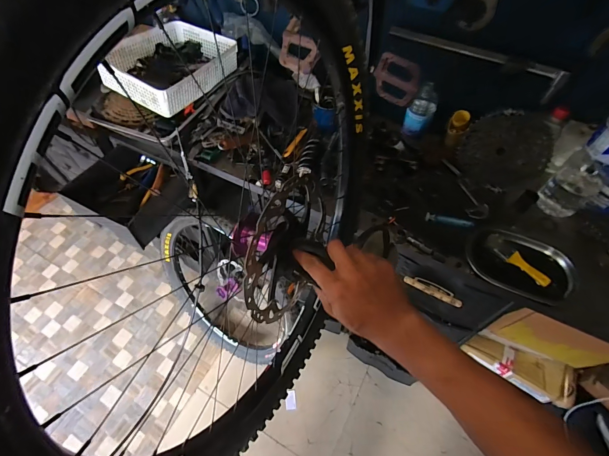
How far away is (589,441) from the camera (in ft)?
3.324

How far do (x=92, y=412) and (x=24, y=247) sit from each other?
984 millimetres

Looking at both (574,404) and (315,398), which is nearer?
(574,404)

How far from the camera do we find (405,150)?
874 mm

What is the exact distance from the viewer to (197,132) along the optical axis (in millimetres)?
917

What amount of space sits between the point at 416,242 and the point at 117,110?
2.786 ft

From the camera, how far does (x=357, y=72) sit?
1.723 ft

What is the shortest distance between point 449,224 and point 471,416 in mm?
495

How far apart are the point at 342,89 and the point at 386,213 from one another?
346 mm

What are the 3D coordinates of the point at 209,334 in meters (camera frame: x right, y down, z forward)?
(-0.425, 0.476, 1.436)

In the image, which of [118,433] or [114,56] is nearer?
[114,56]

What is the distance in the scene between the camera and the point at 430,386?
36.3 cm

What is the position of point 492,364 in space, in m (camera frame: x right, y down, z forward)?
(0.581, 0.421, 0.994)

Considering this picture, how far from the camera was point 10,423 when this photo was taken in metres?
0.202

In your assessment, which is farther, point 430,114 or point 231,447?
point 430,114

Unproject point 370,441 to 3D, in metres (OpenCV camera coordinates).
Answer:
(0.253, 0.824, 1.242)

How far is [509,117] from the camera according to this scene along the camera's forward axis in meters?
0.768

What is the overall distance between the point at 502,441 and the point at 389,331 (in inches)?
5.72

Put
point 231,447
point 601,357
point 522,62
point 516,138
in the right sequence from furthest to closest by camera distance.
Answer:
point 601,357
point 516,138
point 522,62
point 231,447

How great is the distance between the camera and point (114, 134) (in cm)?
107.6

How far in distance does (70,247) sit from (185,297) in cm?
80.3

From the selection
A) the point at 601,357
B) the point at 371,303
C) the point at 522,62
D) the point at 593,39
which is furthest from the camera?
the point at 601,357

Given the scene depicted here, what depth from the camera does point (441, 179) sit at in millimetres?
825
